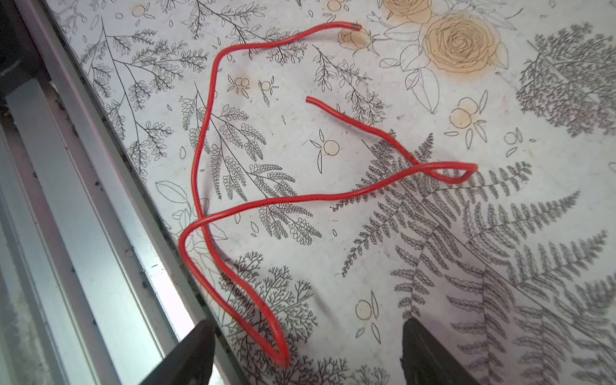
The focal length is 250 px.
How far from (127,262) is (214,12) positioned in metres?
0.15

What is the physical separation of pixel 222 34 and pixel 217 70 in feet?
0.09

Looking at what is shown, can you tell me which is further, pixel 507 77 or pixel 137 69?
pixel 137 69

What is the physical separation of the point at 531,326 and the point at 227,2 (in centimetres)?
22.7

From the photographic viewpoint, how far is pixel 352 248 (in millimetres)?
117

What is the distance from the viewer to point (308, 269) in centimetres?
11.7

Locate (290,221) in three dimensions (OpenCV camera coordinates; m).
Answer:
(-0.009, 0.013, 0.123)

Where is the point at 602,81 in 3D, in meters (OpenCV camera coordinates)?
(0.147, -0.052, 0.125)

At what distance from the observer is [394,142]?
0.12 meters

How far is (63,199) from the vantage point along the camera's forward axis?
0.14m

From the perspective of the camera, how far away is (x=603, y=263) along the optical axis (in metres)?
0.11

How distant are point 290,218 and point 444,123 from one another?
9.0 cm

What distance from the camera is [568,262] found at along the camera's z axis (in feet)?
0.35

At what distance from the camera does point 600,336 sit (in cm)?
10.0

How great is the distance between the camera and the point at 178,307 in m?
0.12

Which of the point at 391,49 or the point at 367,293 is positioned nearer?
the point at 367,293

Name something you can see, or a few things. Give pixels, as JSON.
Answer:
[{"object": "loose red cable", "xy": [304, 199]}]
